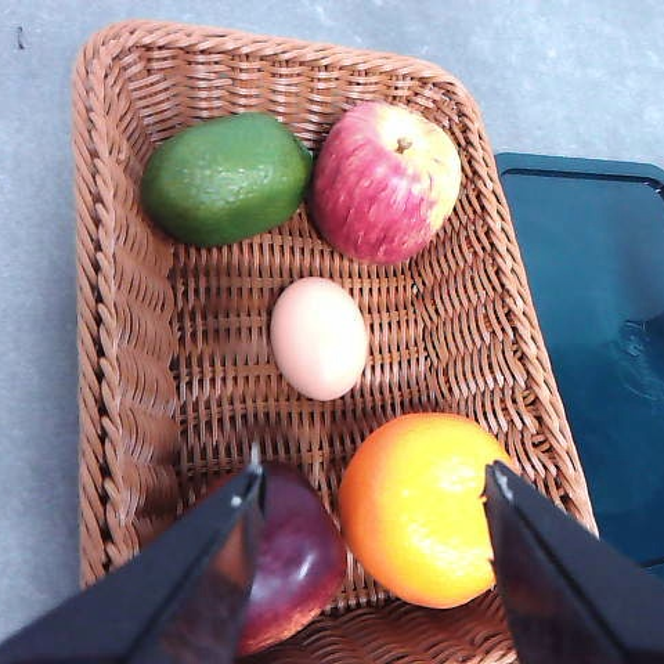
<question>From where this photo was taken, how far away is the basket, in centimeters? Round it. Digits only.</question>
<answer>24</answer>
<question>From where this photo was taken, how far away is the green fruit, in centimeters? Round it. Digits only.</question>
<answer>27</answer>
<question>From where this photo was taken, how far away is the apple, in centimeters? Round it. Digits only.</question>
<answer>28</answer>
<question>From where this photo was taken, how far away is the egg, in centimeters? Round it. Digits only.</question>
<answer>28</answer>
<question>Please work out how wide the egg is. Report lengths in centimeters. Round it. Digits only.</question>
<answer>4</answer>
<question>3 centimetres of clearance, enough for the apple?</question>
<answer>no</answer>
